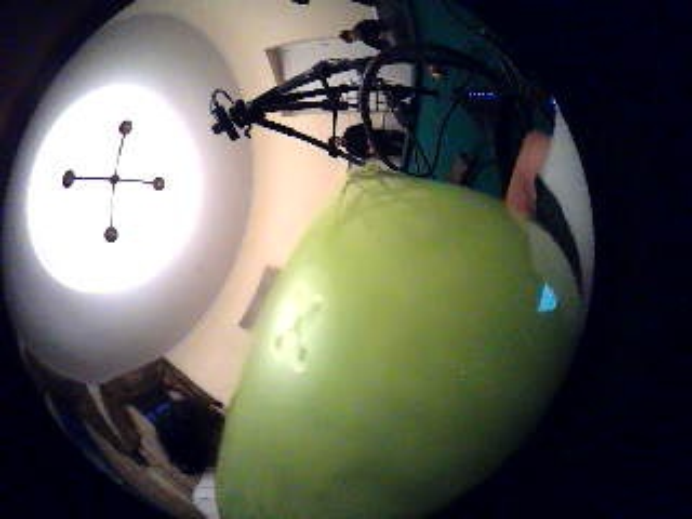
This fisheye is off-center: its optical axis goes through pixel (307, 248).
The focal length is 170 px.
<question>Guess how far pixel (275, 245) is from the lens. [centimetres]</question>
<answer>422.0</answer>
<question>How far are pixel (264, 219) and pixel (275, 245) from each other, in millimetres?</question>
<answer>713</answer>
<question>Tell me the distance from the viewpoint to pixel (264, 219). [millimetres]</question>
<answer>4112</answer>
